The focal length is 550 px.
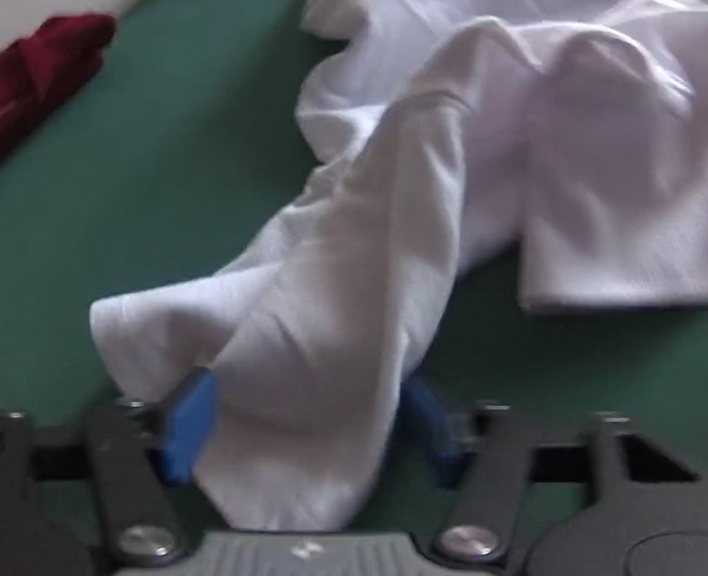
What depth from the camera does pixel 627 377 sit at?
0.15 meters

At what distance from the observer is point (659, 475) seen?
0.264ft

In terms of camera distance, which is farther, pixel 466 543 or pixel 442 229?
pixel 442 229

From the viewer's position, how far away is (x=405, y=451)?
159 millimetres

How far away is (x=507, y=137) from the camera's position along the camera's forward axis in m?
0.17

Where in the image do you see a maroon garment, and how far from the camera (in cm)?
[0,111], 43.4 cm

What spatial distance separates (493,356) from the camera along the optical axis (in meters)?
0.17

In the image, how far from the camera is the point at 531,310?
0.571 ft

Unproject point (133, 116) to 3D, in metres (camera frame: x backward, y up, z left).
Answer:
(-0.383, 0.130, 0.168)

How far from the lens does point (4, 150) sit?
1.499ft

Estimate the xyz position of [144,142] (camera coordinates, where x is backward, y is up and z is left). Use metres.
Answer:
(-0.351, 0.100, 0.144)

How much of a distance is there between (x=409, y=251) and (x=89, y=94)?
0.44m

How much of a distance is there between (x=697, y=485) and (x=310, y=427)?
10.7 centimetres

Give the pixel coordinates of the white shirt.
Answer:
(553, 111)

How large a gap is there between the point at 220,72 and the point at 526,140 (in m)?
0.28

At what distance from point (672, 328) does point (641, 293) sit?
1.7 centimetres

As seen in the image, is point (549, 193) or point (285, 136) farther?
point (285, 136)

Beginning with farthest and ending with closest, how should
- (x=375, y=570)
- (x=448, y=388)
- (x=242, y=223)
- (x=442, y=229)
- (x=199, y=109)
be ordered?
(x=199, y=109)
(x=242, y=223)
(x=448, y=388)
(x=442, y=229)
(x=375, y=570)

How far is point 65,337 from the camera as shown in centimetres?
26.5
